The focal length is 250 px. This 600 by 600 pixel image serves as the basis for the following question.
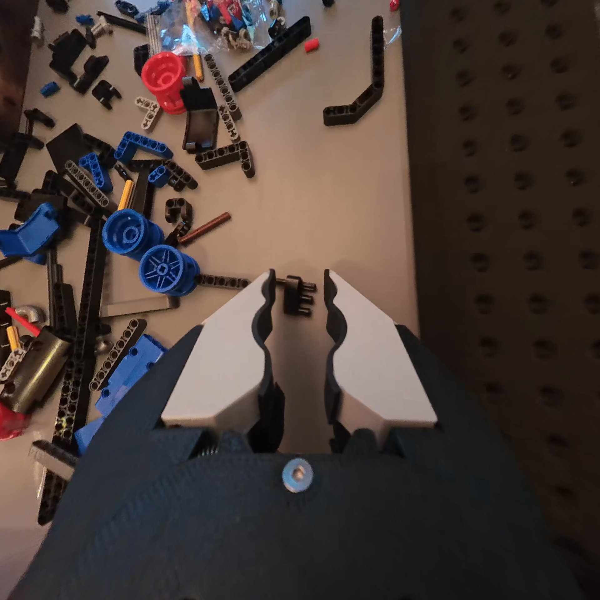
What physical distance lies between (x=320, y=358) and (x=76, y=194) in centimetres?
21.5

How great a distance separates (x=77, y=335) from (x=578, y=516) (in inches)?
11.09

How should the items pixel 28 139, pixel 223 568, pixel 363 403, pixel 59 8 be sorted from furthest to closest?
1. pixel 59 8
2. pixel 28 139
3. pixel 363 403
4. pixel 223 568

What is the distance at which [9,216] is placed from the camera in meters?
0.205

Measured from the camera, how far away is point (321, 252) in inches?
6.43

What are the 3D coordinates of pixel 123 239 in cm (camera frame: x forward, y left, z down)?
(17.1, 12.0, -4.1)

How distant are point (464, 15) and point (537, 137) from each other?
0.088 metres

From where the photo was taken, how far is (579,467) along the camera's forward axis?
0.367 ft

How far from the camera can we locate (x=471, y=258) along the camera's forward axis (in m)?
0.132

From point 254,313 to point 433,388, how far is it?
65mm

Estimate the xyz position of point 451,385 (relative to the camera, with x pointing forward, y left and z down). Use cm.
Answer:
(7.1, -4.3, 2.4)

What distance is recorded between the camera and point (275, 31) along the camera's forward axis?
0.606 feet

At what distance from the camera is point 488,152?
136 mm

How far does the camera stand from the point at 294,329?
16.0 cm

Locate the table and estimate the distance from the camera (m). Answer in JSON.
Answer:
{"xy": [311, 201], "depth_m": 0.169}

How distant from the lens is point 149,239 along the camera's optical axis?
17.1 centimetres

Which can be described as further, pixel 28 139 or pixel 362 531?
pixel 28 139
